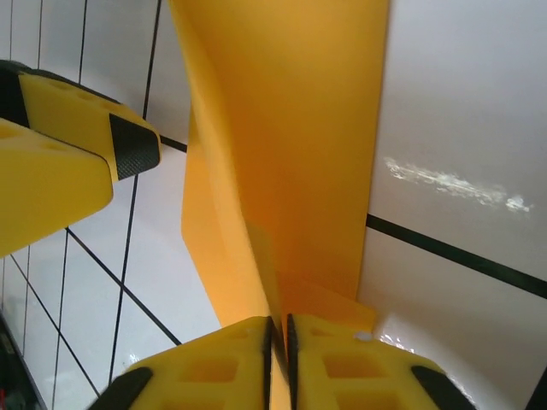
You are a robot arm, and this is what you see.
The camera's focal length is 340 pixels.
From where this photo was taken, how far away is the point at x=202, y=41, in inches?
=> roughly 6.1 in
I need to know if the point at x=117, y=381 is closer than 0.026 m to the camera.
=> no
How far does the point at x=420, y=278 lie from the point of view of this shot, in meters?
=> roughly 0.097 m
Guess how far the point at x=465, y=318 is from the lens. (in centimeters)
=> roughly 9.0 cm
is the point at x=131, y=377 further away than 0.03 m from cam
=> yes
